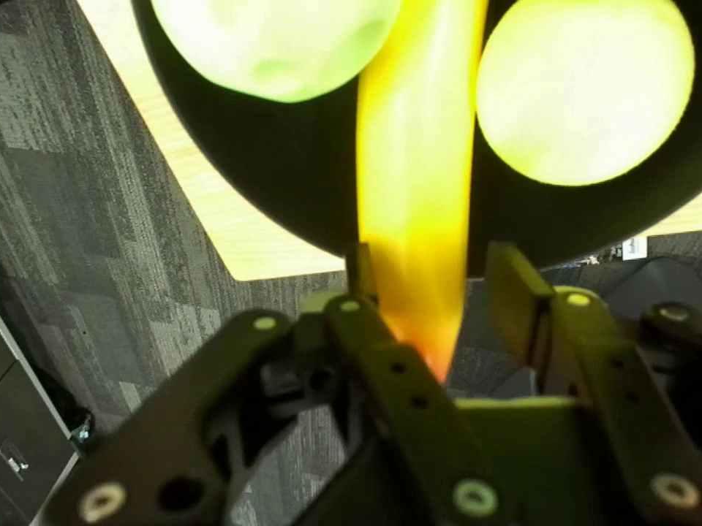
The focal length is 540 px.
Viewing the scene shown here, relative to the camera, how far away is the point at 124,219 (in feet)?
4.91

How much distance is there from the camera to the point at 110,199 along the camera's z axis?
1453mm

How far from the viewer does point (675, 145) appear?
0.522 ft

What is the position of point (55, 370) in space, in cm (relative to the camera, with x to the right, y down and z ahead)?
(-115.8, 42.0, 210.8)

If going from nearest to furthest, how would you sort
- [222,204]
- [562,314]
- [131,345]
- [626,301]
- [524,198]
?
[562,314] < [524,198] < [222,204] < [626,301] < [131,345]

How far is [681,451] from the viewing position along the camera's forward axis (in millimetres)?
75

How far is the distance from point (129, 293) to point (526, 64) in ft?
5.74

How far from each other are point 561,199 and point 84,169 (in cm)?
144.9

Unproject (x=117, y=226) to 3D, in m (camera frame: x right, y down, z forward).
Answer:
(-0.659, -0.102, 1.518)

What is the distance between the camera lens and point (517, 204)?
0.19 metres

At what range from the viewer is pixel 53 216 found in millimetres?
1531

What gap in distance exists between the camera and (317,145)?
0.640ft

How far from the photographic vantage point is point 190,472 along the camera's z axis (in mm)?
79

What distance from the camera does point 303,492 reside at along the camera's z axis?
8.095 ft

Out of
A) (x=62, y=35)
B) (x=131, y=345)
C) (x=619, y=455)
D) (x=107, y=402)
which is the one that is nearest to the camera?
(x=619, y=455)

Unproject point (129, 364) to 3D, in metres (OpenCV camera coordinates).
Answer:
(-0.820, 0.376, 1.992)

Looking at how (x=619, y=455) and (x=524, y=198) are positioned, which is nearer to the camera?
(x=619, y=455)

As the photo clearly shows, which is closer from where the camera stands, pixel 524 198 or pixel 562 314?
pixel 562 314

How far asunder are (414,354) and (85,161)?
1.48 metres

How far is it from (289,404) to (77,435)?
8.097 ft

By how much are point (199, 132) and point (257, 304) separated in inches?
59.58

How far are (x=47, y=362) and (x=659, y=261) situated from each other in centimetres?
210.6

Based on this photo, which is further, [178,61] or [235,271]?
[235,271]
